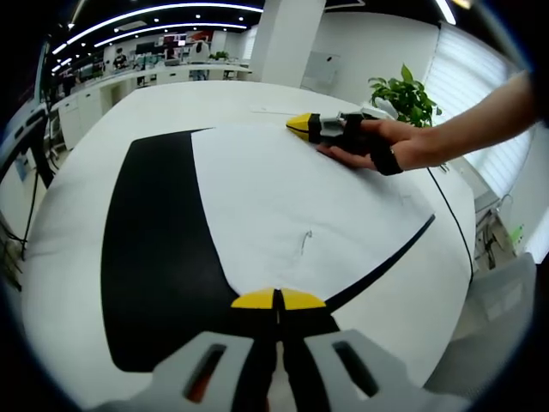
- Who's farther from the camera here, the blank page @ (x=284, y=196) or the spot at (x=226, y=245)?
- the blank page @ (x=284, y=196)
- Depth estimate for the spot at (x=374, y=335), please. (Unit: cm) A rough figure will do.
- 11 cm
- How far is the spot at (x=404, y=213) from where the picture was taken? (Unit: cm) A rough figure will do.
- 22 cm
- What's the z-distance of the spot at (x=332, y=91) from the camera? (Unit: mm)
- 2615 mm
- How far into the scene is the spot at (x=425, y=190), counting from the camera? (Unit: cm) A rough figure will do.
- 34 cm
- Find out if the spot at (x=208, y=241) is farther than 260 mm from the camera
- no
